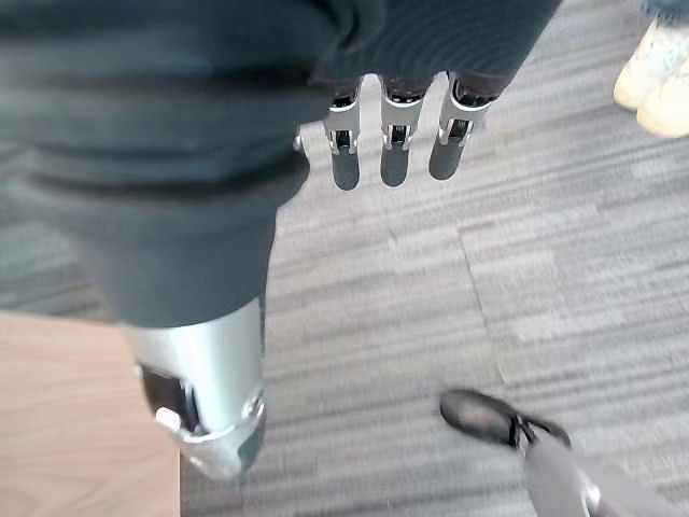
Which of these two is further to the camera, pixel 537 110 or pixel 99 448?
pixel 537 110

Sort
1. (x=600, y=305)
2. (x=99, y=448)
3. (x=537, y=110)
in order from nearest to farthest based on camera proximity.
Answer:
(x=99, y=448) < (x=600, y=305) < (x=537, y=110)

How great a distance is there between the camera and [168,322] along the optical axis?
0.063m

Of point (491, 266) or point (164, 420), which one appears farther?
point (491, 266)

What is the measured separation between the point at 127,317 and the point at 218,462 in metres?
0.046

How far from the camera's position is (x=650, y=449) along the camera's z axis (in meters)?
0.465

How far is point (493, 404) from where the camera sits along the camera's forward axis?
487mm

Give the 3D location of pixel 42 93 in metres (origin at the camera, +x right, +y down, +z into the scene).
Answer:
(-0.036, -0.023, 0.042)

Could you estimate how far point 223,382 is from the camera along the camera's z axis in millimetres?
73

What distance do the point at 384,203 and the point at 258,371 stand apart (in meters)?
0.577

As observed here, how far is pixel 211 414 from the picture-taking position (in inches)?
2.98

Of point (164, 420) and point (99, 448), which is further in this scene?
point (99, 448)

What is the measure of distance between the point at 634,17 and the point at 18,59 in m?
0.968

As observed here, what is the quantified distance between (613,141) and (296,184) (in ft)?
2.410

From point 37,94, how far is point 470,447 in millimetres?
588

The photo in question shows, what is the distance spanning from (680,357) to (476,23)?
0.654 m

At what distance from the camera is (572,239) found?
546 mm

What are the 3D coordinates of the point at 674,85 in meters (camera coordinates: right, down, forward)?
(0.532, -0.292, 0.511)

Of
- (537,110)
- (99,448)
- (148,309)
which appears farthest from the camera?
(537,110)

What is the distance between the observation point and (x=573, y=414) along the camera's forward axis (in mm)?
490

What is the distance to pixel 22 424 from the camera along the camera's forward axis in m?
0.366

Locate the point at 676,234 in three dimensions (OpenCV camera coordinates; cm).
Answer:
(53.4, -6.3, 51.7)

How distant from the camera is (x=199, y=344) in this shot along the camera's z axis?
6.7cm
